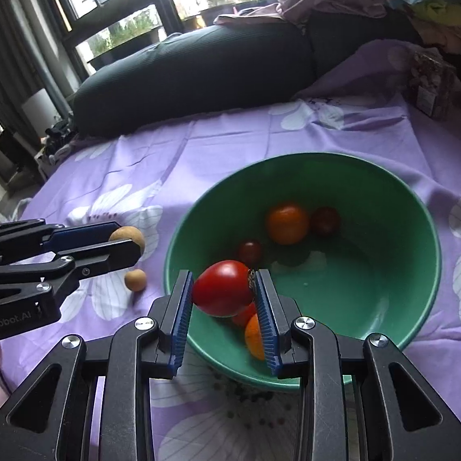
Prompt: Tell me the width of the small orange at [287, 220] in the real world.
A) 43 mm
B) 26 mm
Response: A

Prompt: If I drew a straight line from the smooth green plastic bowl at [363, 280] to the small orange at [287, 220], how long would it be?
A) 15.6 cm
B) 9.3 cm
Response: B

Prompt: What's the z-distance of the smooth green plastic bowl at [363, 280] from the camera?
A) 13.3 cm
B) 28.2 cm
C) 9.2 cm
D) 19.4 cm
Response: D

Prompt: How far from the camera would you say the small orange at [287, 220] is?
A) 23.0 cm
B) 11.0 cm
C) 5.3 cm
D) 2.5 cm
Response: A

